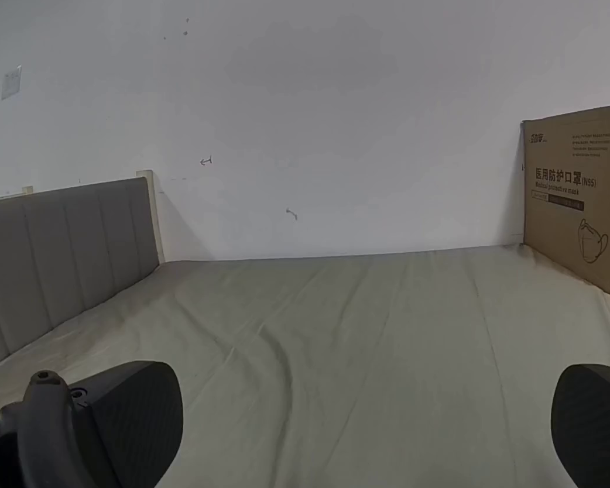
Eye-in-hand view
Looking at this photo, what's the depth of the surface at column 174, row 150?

128.6 cm from the camera.

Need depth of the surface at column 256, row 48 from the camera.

Roughly 113.5 cm from the viewpoint.

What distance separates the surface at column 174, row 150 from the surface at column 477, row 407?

About 133.1 cm.

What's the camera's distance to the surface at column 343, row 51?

Looks like 109.0 cm.

